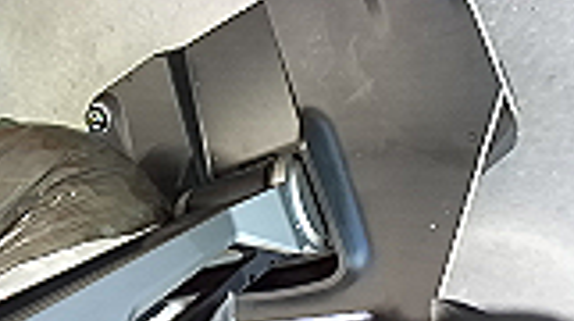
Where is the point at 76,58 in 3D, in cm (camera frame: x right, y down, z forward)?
(-61.8, -30.0, 94.7)

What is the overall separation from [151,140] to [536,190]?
2.229 feet

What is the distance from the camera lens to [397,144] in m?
0.377

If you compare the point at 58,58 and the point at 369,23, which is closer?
the point at 369,23

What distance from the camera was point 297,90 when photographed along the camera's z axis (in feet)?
1.400

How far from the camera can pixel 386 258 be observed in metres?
0.379

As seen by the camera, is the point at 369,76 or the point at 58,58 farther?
the point at 58,58

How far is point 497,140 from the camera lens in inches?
13.69

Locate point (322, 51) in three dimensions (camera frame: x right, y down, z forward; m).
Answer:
(0.046, -0.140, 0.414)

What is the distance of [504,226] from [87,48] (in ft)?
3.691

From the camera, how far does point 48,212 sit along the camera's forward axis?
30.9 cm

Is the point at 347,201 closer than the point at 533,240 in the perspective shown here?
Yes

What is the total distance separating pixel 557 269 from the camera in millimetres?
573

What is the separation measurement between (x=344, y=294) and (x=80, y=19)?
1.017 meters

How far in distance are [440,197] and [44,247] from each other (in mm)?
399

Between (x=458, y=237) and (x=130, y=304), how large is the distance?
0.322 metres

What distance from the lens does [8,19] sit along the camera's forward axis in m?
1.026

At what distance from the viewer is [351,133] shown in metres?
0.396

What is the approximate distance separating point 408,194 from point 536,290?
0.435 m

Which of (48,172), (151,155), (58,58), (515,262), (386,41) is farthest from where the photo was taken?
(58,58)

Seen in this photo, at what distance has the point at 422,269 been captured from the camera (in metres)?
0.366

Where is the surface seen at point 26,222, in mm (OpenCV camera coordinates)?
(-242, 58, 299)

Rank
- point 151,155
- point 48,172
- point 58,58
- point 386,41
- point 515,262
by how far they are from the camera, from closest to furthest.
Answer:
point 48,172, point 386,41, point 151,155, point 515,262, point 58,58
